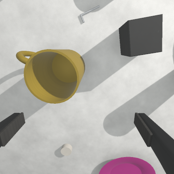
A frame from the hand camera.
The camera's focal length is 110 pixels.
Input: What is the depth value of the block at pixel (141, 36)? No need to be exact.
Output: It's about 17 centimetres away.
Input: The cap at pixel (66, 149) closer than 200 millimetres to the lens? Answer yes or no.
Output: No
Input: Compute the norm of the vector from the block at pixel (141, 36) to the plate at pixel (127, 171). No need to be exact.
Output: About 38 centimetres apart.
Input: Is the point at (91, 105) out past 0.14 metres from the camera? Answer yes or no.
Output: Yes
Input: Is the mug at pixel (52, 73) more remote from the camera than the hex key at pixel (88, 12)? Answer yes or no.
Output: Yes
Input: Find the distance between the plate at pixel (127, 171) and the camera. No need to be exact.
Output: Estimated at 35 centimetres.
